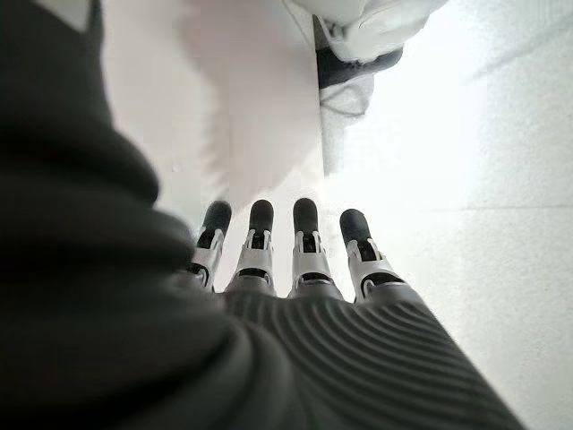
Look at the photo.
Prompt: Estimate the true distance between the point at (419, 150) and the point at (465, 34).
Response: 18.9 cm

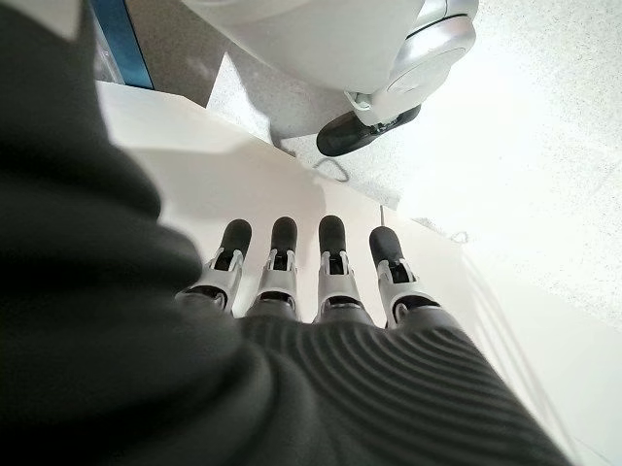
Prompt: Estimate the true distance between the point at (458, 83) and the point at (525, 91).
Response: 9.8 cm

